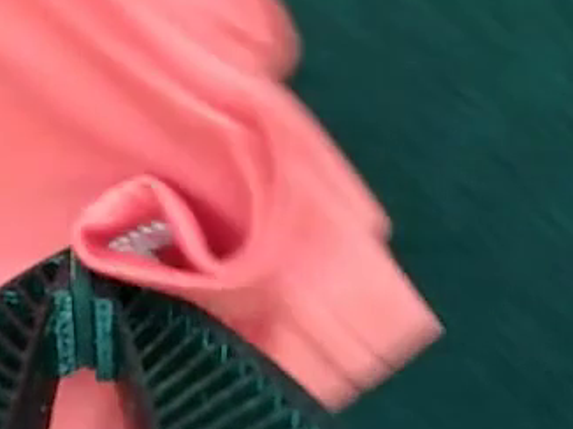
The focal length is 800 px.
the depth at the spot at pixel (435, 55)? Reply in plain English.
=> Roughly 5.2 inches from the viewpoint.
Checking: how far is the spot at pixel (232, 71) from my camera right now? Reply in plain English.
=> Approximately 4.8 inches.
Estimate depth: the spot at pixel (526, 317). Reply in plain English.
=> Close to 5.8 inches.
